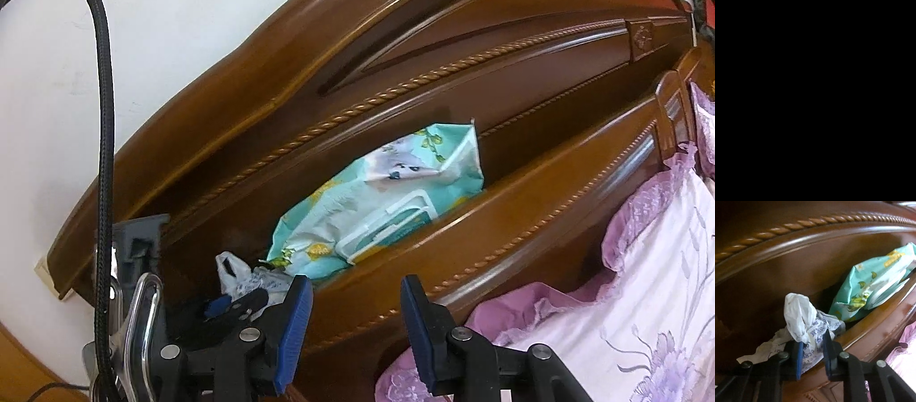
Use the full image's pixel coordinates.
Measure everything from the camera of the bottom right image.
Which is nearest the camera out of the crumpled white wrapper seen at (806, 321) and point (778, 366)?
point (778, 366)
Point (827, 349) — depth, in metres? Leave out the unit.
0.089
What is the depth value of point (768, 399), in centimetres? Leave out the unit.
4.3
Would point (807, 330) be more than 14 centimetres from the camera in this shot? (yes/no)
no
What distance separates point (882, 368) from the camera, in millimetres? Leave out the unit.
62
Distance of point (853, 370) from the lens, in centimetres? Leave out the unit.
6.4
